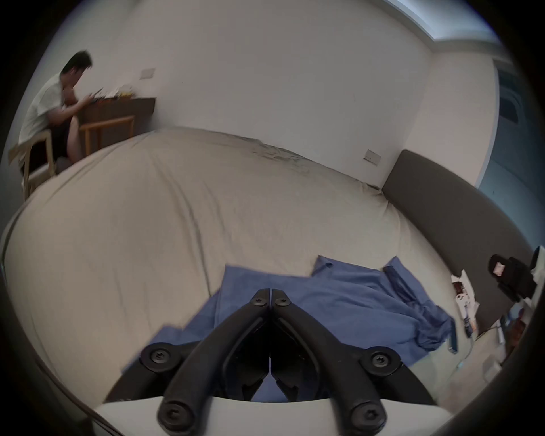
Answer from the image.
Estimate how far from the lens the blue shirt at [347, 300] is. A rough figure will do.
257 mm from the camera.
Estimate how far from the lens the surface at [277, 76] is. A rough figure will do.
882 mm from the camera.
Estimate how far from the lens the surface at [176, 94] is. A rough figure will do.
910 mm from the camera.
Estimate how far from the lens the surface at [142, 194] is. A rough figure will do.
323 mm from the camera.
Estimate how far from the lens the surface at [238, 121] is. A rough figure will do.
1087 mm from the camera.
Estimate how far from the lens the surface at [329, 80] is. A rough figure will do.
879 mm from the camera.
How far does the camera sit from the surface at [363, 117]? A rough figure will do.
Approximately 1022 mm.
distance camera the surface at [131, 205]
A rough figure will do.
It's about 283 mm away.
